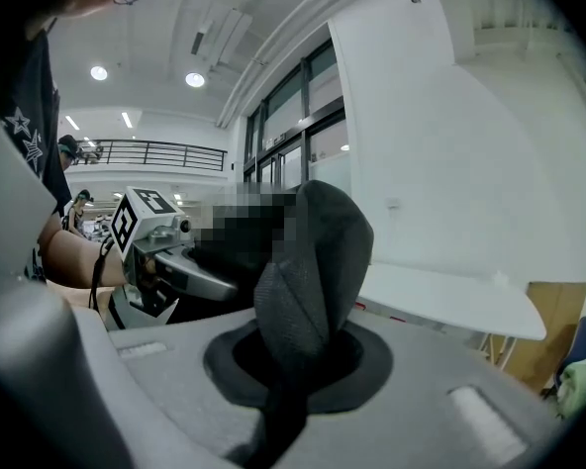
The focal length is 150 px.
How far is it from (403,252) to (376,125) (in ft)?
3.782

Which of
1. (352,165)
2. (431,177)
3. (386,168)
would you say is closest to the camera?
(431,177)

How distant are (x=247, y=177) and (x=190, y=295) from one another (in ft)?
14.813

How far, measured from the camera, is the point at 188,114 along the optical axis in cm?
361.9

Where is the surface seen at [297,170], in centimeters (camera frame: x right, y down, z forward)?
(7.3, -109.5, 243.7)

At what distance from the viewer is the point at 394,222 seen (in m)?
1.063

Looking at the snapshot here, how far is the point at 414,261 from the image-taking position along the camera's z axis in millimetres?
948

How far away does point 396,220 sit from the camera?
104.8cm

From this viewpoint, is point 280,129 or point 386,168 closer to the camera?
point 386,168

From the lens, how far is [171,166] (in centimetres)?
376.4

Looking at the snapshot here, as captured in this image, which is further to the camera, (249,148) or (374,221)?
(249,148)

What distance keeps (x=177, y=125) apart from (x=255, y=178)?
3.821 m

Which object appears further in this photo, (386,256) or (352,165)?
(352,165)

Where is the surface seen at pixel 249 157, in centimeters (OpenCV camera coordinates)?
(-128.3, -225.9, 403.7)

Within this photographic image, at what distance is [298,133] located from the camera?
220.7 centimetres

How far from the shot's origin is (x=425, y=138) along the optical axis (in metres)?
0.780

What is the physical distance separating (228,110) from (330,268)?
5.963 m

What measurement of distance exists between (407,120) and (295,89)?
9.276 feet

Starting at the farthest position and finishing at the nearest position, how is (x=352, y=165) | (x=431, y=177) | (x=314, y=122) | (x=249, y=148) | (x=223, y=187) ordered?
(x=223, y=187), (x=249, y=148), (x=314, y=122), (x=352, y=165), (x=431, y=177)

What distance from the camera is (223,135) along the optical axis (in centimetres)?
462.6

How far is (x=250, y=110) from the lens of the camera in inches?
146.62

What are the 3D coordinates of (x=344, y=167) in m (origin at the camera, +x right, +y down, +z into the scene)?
(0.661, -0.851, 1.744)

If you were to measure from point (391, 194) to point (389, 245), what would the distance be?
0.425 m
